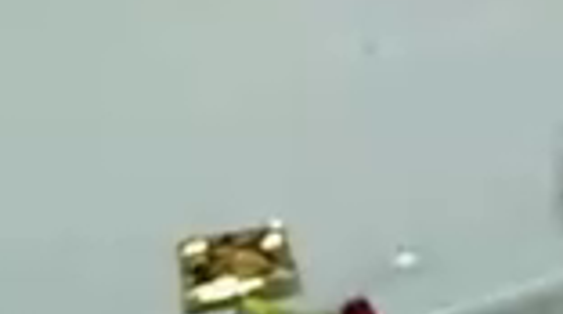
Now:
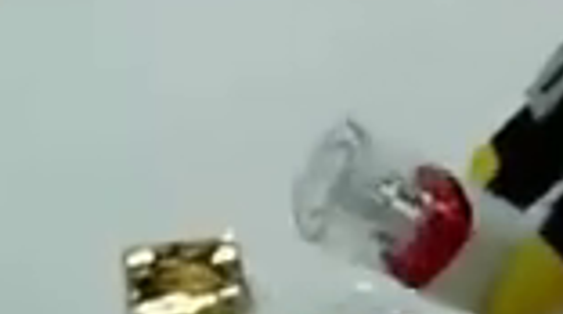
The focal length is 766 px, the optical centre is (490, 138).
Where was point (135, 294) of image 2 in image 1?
[190, 279]
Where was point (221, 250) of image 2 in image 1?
[270, 237]
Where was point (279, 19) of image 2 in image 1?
[322, 27]
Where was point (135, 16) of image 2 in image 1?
[183, 31]
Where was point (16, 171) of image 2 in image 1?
[75, 176]
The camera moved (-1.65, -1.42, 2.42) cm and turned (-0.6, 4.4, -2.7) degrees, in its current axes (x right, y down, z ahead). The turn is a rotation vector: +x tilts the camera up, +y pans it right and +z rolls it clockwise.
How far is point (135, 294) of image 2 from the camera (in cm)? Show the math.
Same point in image 1: (190, 279)
Lens distortion: too large to triangulate
Depth ~ 34.6 cm
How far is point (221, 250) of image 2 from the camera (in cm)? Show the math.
Same point in image 1: (270, 237)
Lens distortion: too large to triangulate
Depth ~ 38.3 cm
